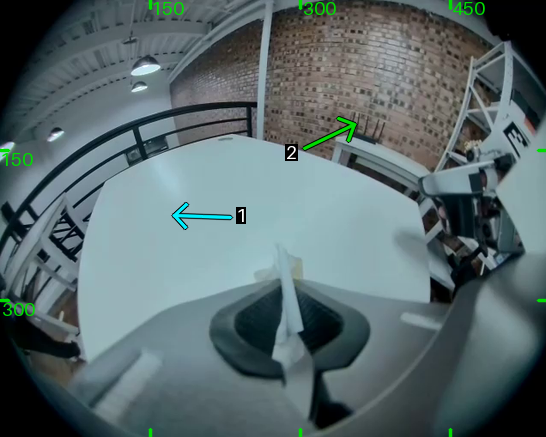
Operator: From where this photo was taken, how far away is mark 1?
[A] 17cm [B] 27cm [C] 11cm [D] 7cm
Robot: A
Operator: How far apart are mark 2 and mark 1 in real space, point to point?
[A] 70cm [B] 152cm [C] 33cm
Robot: B
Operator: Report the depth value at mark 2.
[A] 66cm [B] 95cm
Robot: B
